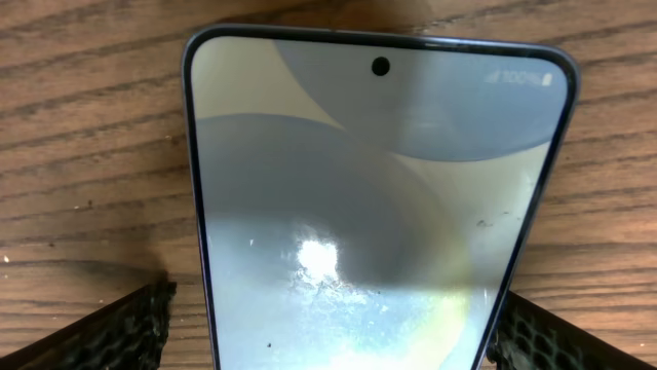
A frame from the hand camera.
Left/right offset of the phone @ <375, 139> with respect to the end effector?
1.1 cm right to line up with the phone @ <375, 139>.
